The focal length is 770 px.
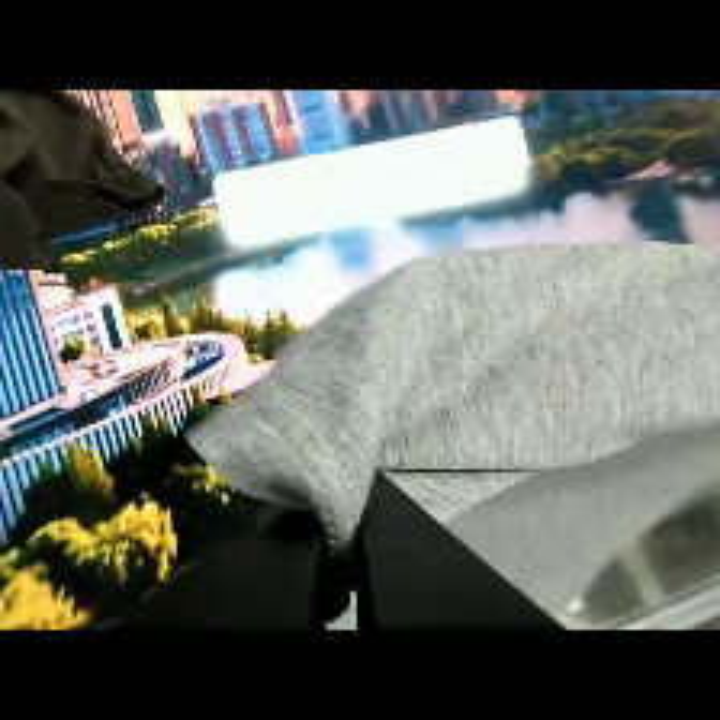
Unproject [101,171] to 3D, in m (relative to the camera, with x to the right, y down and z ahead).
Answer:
(-0.151, -0.130, 0.497)

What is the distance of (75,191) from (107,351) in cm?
10.6

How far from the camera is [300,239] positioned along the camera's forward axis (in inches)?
21.62

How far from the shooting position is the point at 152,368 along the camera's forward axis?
1.705ft

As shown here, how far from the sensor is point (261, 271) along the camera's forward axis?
542 millimetres

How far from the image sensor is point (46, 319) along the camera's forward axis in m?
0.508

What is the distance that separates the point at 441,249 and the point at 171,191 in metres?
0.198

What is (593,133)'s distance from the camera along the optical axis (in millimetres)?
598

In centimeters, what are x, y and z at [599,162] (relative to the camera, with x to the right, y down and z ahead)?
(20.5, -16.3, 59.8)

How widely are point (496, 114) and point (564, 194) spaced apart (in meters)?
0.080

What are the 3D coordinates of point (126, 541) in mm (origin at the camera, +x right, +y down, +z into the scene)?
(-136, 110, 504)

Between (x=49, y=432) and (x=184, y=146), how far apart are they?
216 mm

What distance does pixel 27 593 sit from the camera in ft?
1.601

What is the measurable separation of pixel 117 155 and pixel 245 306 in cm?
12.9

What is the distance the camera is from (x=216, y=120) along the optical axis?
1.790ft

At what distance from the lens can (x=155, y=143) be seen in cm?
53.5

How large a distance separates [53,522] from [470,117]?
16.20 inches

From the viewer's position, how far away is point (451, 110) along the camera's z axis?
1.888 feet
